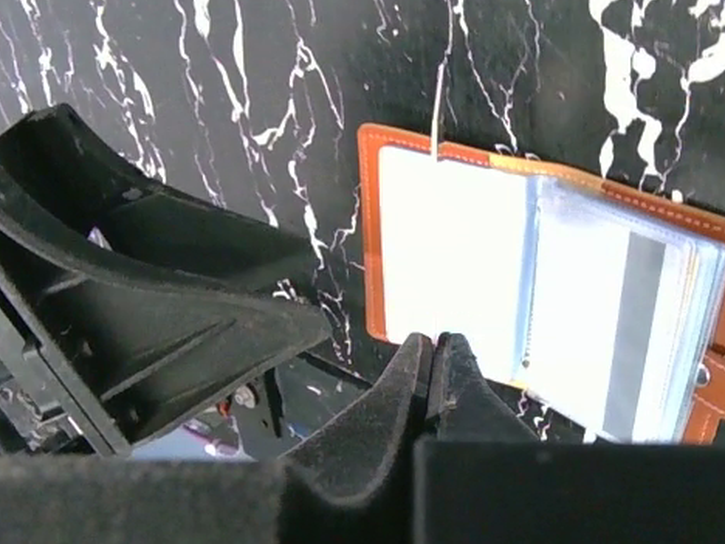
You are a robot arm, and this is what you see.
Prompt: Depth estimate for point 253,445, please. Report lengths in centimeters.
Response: Approx. 51.3 centimeters

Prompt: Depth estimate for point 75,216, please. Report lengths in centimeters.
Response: Approx. 28.6 centimeters

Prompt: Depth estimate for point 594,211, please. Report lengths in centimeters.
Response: Approx. 21.2 centimeters

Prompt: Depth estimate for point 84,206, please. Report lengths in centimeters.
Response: Approx. 29.1 centimeters

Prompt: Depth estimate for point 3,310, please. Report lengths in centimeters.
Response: Approx. 22.8 centimeters

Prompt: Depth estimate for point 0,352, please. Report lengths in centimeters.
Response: Approx. 23.9 centimeters

